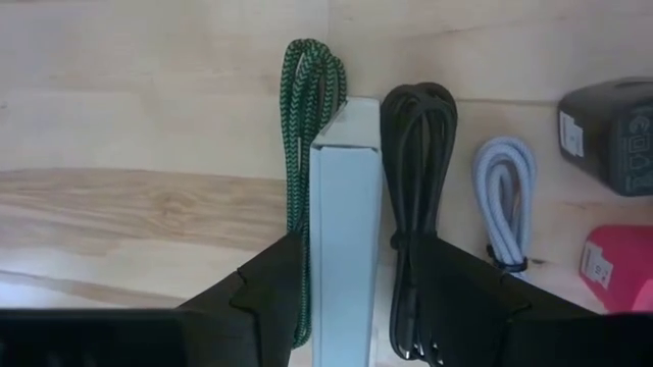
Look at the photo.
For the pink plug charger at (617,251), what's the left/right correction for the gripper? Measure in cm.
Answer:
Right by 11.1 cm.
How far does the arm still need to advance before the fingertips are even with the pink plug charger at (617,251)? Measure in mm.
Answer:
24 mm.
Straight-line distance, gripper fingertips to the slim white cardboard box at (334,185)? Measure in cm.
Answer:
3.5 cm.
